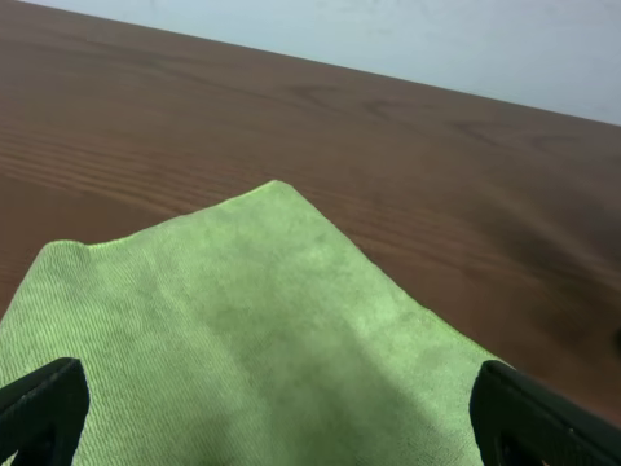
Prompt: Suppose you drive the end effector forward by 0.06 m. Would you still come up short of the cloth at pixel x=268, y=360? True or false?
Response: true

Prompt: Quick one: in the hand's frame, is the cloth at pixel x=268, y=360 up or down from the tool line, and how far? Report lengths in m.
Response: 0.105 m down

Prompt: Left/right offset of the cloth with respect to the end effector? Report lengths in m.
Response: 0.004 m left

